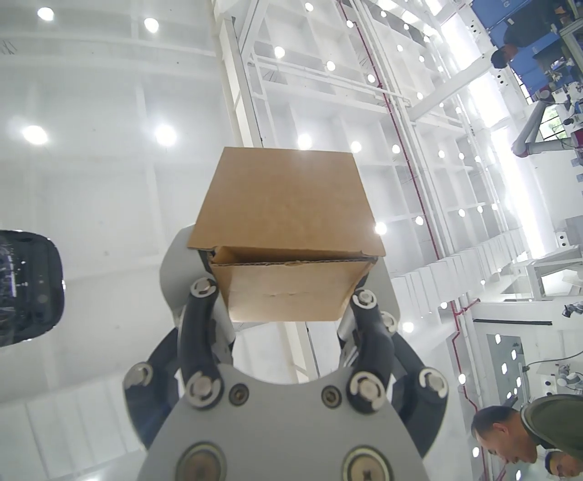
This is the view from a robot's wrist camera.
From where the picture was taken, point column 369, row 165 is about 25 feet away.
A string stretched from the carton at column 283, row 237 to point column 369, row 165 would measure 28 feet.
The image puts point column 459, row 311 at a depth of 26 feet.
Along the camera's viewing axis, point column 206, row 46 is 19 feet out.
